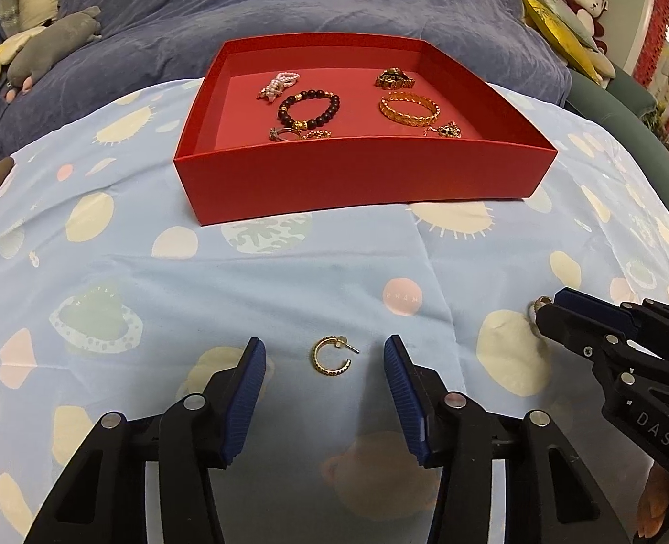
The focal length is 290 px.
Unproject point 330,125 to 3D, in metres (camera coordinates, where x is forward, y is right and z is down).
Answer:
(0.222, -0.002, -0.120)

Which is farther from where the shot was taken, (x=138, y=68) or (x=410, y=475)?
(x=138, y=68)

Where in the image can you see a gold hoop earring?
(331, 355)

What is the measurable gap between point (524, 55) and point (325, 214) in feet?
3.522

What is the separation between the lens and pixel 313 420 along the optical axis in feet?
0.361

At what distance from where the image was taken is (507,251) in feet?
0.548

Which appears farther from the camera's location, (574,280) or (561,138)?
(561,138)

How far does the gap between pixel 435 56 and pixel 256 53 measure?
0.203m

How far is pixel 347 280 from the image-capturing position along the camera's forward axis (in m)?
0.146

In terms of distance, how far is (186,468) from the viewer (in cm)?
5.0

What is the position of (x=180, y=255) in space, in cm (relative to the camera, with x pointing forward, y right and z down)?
(14.6, -8.3, -0.9)

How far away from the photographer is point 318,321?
0.439 ft

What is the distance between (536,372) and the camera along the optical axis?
125 mm

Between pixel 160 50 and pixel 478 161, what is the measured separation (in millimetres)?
783

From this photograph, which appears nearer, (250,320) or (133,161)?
(250,320)

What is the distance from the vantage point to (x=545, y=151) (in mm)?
149

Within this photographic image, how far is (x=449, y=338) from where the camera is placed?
0.134 m

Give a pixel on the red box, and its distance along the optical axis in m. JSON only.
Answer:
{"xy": [354, 175], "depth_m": 0.150}

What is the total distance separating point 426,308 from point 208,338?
10.6 cm
